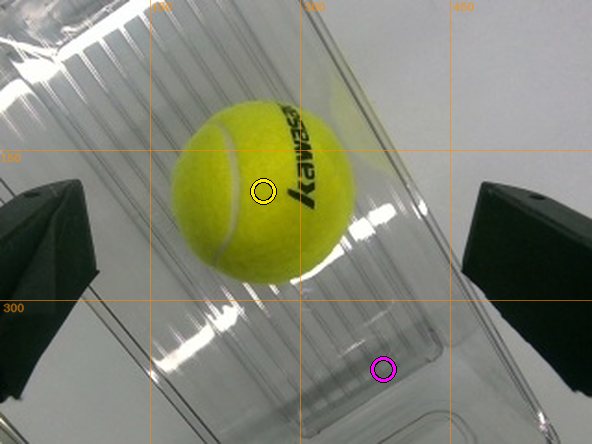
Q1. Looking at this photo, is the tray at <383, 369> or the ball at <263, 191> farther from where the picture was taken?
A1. the tray

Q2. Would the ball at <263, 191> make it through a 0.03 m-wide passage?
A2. no

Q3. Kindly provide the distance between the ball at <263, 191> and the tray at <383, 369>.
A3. about 0.143 m

